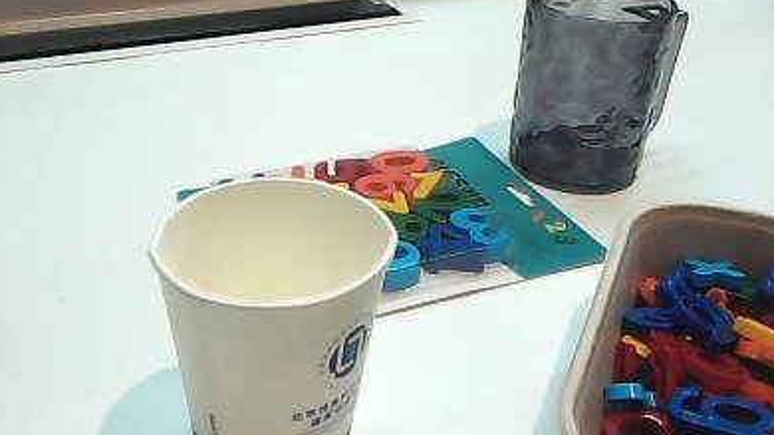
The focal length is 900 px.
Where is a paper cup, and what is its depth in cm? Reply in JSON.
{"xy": [270, 267], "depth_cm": 31.1}
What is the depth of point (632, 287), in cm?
36.3
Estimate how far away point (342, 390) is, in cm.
28.2
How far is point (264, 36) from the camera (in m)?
0.673
